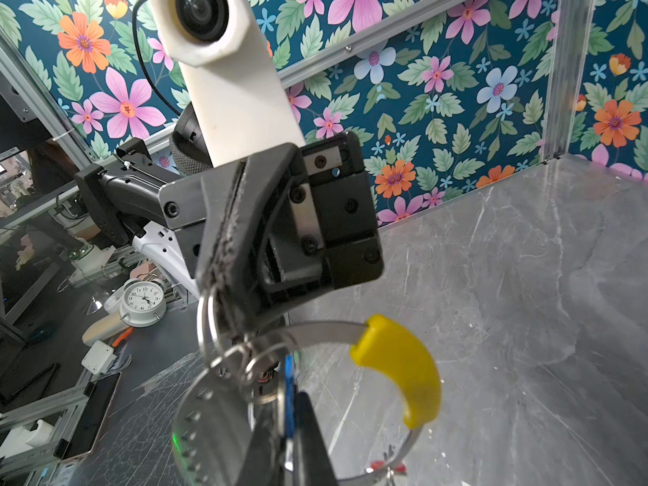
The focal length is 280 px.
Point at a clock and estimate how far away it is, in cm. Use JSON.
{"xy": [142, 307], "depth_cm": 75.0}
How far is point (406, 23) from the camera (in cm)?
54.2
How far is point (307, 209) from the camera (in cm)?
12.9
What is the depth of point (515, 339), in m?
0.423
